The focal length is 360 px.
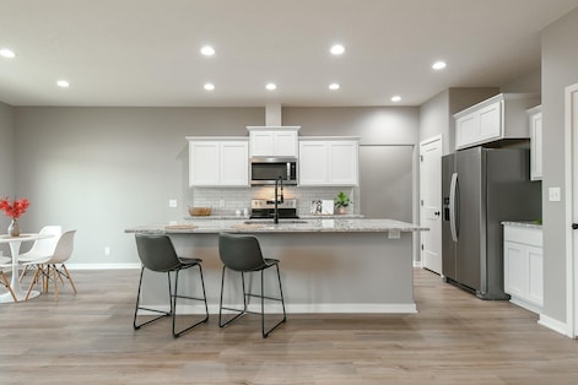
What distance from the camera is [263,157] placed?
5664mm

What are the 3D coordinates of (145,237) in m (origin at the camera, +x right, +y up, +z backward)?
(-1.26, -0.39, -3.08)

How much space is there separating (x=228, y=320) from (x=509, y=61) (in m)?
4.20

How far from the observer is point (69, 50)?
3669 millimetres

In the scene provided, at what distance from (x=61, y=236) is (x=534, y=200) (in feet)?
18.0

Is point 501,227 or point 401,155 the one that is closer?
point 501,227

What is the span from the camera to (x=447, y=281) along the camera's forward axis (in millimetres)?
5005

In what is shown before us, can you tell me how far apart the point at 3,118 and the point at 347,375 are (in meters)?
6.45

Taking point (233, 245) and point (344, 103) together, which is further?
point (344, 103)

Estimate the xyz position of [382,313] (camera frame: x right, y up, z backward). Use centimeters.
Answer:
(93, -122, -364)

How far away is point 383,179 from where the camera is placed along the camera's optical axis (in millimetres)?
6259

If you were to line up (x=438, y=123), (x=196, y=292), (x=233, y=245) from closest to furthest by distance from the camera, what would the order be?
(x=233, y=245) → (x=196, y=292) → (x=438, y=123)

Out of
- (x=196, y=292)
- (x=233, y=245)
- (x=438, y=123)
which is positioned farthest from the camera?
(x=438, y=123)

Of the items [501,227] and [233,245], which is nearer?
[233,245]

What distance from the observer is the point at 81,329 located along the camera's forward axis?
3.14m

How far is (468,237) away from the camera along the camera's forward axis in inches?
174

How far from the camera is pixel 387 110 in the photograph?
6.19m

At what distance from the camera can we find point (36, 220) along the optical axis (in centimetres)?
584

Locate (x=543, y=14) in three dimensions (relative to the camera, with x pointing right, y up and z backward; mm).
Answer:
(2129, 1500, -3149)

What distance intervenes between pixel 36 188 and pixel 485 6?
21.8 feet

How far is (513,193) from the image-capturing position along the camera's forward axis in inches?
165

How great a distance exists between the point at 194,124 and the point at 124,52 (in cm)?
233

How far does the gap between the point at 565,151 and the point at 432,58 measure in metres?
1.66
